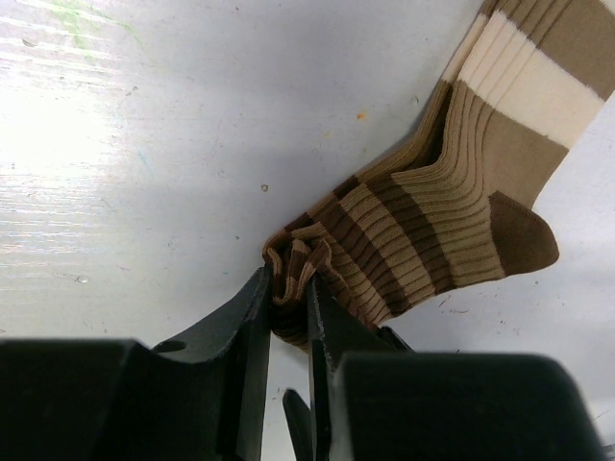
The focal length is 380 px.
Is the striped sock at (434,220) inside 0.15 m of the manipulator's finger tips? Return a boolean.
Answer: true
